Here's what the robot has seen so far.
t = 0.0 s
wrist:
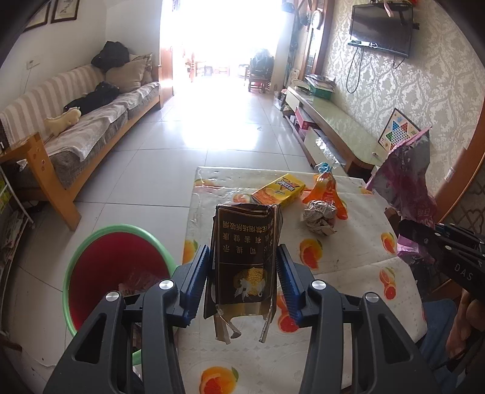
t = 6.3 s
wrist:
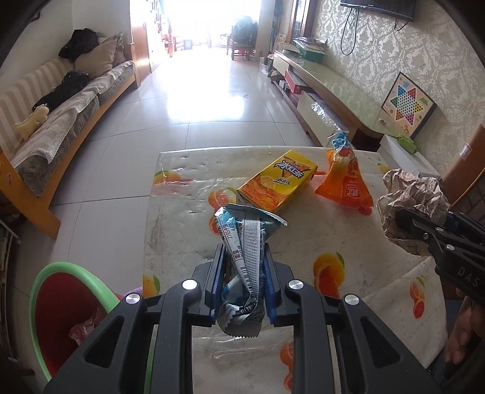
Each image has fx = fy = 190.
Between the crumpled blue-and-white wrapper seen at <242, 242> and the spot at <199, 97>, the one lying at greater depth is the spot at <199, 97>.
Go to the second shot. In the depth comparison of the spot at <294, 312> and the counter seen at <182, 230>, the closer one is the spot at <294, 312>.
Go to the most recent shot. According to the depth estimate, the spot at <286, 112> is 133.1 cm from the camera.
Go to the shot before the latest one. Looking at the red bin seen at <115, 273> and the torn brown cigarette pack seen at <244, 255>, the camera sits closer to the torn brown cigarette pack.
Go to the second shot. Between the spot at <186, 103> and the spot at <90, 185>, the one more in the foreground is the spot at <90, 185>.
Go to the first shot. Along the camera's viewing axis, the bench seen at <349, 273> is 30.9 cm out.
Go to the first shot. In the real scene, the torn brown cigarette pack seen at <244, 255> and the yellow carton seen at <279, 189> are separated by 30.5 cm, point to point.
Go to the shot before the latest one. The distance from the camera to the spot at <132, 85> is 136.6 cm.
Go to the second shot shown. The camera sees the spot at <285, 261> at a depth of 22.4 cm.
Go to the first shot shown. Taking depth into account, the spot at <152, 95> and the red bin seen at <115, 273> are 193.1 cm apart.
